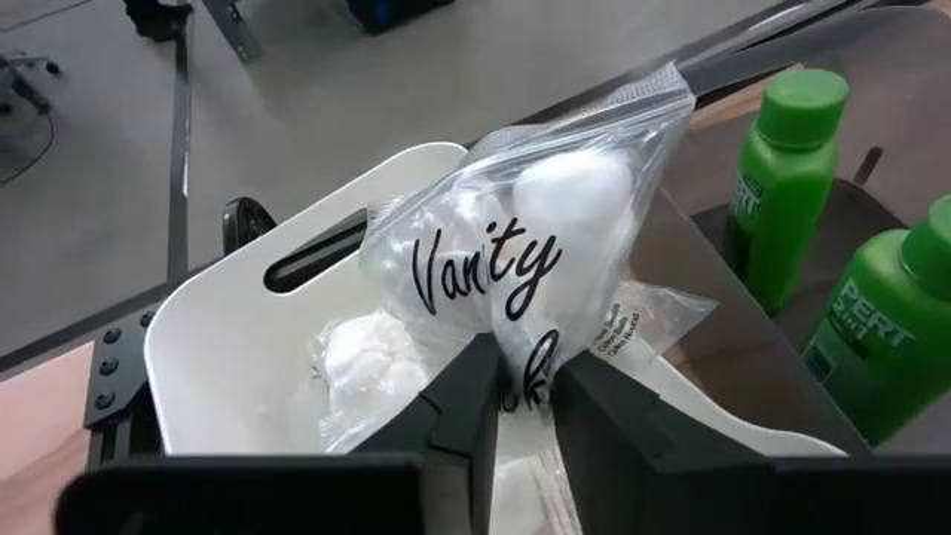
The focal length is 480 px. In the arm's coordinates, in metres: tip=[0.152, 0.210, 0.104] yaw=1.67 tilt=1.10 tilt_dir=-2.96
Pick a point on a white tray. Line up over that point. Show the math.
White tray: at (223, 335)
Spot straight below the gripper: (524, 355)
Error right in the picture ≈ -0.118 m
Error up in the picture ≈ 0.048 m
Picture right, in the arm's axes = (cos(yaw), sin(yaw)) = (cos(1.67), sin(1.67)) = (-0.099, 0.995)
Picture up, in the arm's axes = (-sin(yaw), cos(yaw)) = (-0.995, -0.099)
Move = error right · picture right + error up · picture up = -0.118 · (-0.099, 0.995) + 0.048 · (-0.995, -0.099) = (-0.036, -0.122) m
Goal = tip + move = (0.152, 0.210) + (-0.036, -0.122) = (0.116, 0.088) m
Length of the move = √((-0.036)² + (-0.122)²) = 0.127 m
Already lined up (within 0.02 m)? 0.127 ≥ 0.02, so no
